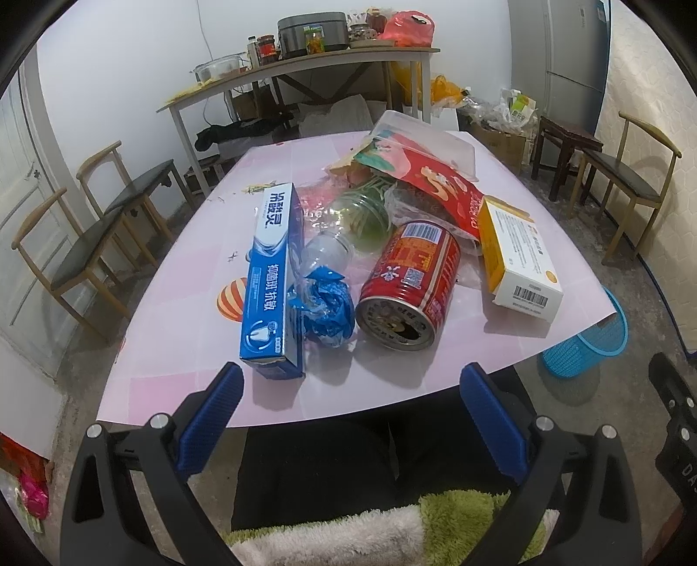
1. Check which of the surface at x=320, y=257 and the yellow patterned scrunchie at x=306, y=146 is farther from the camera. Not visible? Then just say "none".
none
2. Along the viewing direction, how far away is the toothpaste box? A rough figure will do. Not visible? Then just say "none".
approximately 20 centimeters
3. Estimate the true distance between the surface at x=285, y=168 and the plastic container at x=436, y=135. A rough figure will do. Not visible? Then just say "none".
approximately 32 centimeters
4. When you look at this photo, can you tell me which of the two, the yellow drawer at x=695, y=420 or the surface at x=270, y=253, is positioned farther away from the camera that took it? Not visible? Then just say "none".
none
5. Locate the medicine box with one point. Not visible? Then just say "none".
x=519, y=257
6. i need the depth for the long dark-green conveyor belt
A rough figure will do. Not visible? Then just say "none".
none
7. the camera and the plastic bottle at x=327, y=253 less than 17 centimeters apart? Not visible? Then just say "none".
no
